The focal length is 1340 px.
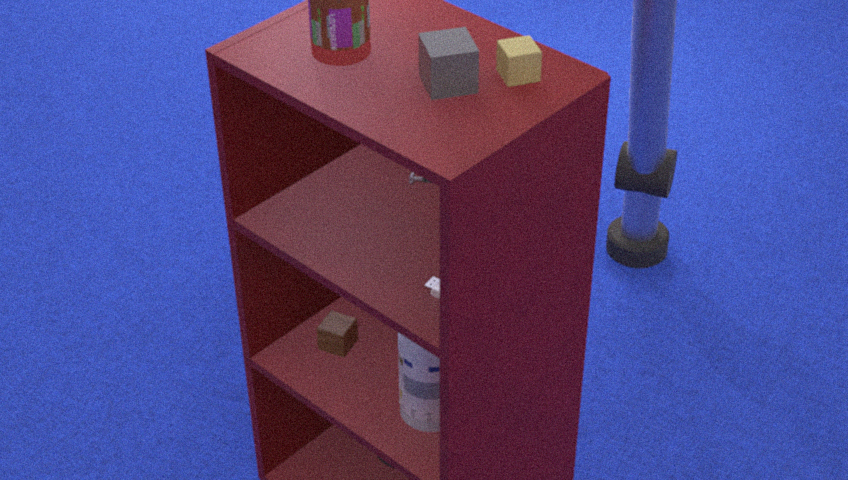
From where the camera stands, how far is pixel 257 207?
50.51 inches

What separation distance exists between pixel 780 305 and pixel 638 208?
220mm

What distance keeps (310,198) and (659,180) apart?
57.7cm

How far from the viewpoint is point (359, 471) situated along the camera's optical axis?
4.914ft

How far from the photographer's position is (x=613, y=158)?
1.987m

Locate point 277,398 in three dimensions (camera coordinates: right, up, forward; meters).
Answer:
(-0.158, -0.171, 1.448)

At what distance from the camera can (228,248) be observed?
1.827 metres

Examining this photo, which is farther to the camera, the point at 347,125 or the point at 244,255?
the point at 244,255

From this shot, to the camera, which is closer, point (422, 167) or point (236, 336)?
point (422, 167)

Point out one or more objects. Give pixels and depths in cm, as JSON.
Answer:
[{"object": "cube", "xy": [448, 63], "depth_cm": 107.8}]

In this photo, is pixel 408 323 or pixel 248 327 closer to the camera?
pixel 408 323

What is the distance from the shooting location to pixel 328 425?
60.90 inches

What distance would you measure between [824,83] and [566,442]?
1.021m

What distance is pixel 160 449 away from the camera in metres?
1.540

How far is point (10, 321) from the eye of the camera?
1.714m

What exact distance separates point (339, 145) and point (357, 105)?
0.826 feet

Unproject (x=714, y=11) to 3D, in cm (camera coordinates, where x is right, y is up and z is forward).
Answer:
(50.6, 39.8, 233.2)

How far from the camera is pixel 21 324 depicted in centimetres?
170.9
